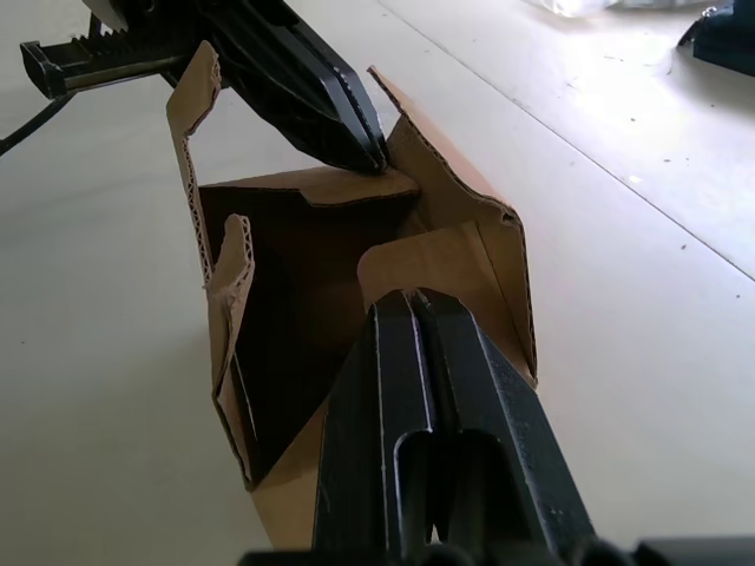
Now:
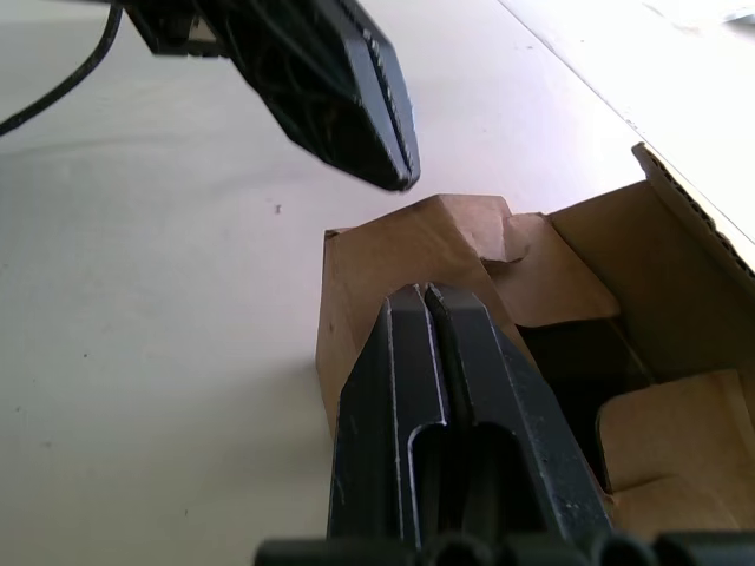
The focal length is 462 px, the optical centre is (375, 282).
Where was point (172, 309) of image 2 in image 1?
[99, 296]
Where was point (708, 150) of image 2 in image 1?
[584, 113]
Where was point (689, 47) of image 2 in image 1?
[572, 33]
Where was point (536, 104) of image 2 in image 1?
[429, 97]
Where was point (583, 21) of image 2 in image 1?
[476, 24]
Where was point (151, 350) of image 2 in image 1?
[79, 329]
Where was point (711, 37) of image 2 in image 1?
[593, 22]
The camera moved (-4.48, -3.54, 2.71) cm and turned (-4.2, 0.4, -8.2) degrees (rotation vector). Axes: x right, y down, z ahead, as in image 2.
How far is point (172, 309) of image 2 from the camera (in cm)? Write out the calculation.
In image 1: (99, 296)
Lens distortion: small
With the camera's turn undone = (99, 296) rotated by (4.2, -0.4, 8.2) degrees = (97, 222)
Parallax in y = 222 - 309 = -87 px
Pixels from centre = 222 - 282 = -60 px
Depth = (focal length * move down - pixels from centre * move ahead) / parallax = (462 * (-3.54) - (-60) * 2.71) / (-87) = (-1635.48 - (-162.6)) / (-87) = -1472.88 / (-87) = 16.9 cm
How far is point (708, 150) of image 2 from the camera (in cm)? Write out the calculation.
In image 1: (584, 113)
Lens distortion: small
With the camera's turn undone = (584, 113) rotated by (4.2, -0.4, 8.2) degrees = (611, 107)
Parallax in x = 611 - 708 = -97 px
Pixels from centre = 611 - 375 = 236 px
Depth = (focal length * move right - pixels from centre * move ahead) / parallax = (462 * (-4.48) - 236 * 2.71) / (-97) = (-2069.76 - 639.56) / (-97) = -2709.32 / (-97) = 27.9 cm
